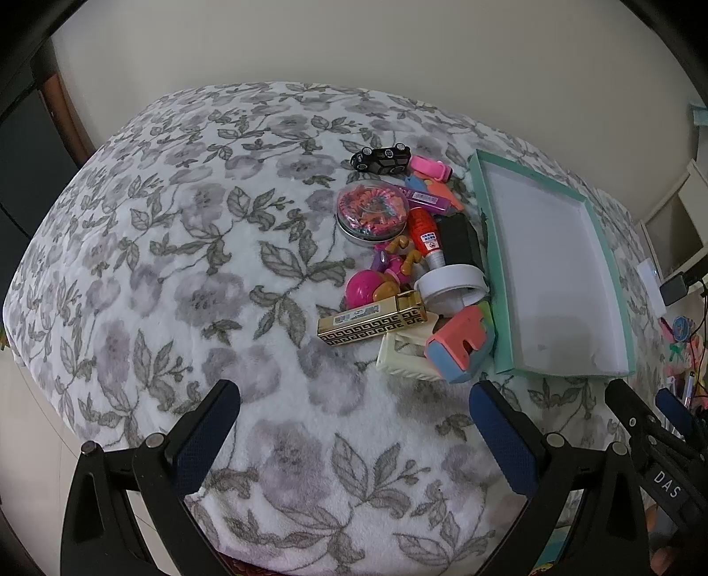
pixel (286, 179)/pixel (371, 438) closer to camera: pixel (371, 438)
pixel (159, 233) or pixel (321, 361) in front: pixel (321, 361)
pixel (341, 246) camera range (inches): 9.9
range to pixel (334, 301) (inches): 9.0
camera range to pixel (228, 141) (inches): 12.7
distance pixel (159, 233) to pixel (334, 301) (inches): 8.7
